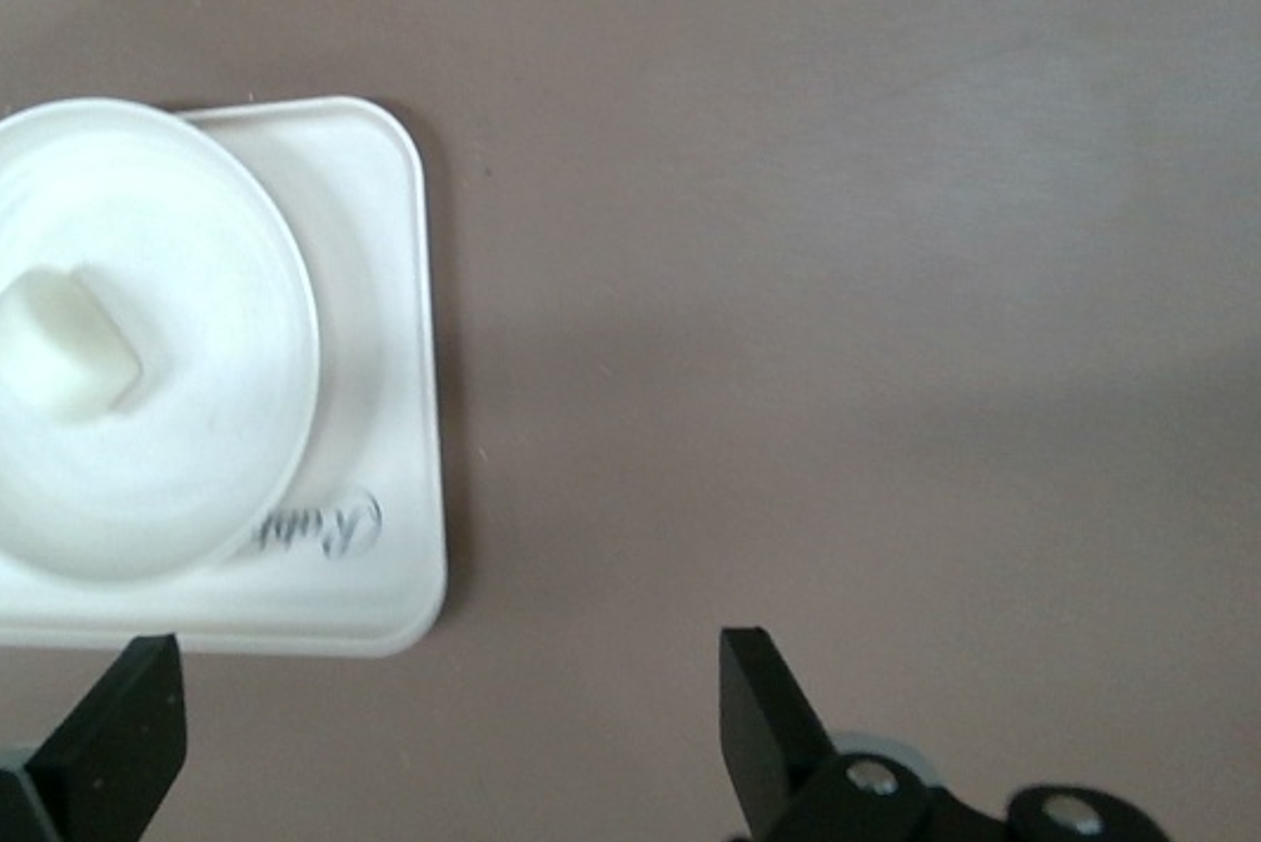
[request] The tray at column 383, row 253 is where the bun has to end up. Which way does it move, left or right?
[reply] Right
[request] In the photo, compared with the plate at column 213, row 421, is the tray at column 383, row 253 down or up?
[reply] Up
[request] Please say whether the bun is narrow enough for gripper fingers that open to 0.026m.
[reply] Nope
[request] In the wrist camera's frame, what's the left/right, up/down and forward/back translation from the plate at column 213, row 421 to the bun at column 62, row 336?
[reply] Left 0.054m; up 0.035m; back 0.018m
